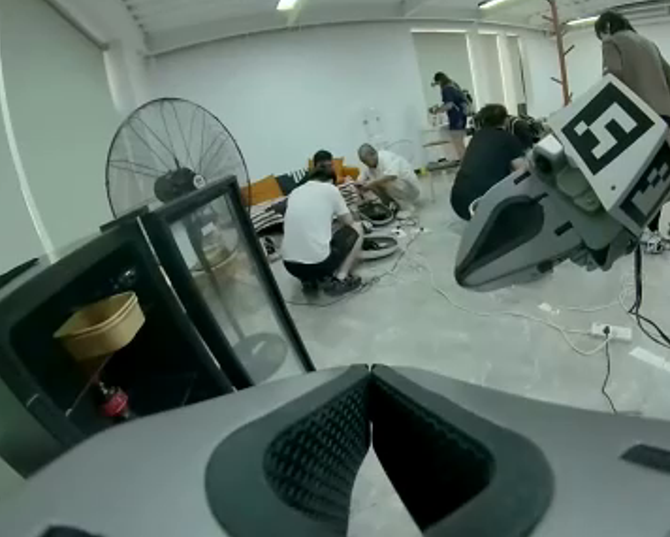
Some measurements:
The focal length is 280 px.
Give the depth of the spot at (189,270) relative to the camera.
0.58 meters
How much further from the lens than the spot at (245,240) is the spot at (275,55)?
2.31 meters
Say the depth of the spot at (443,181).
3.58 meters
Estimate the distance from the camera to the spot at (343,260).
2.01 meters
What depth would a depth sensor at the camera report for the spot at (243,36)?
3.01 meters
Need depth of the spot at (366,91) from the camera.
3.69 meters
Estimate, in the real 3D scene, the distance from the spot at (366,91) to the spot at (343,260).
3.09 meters
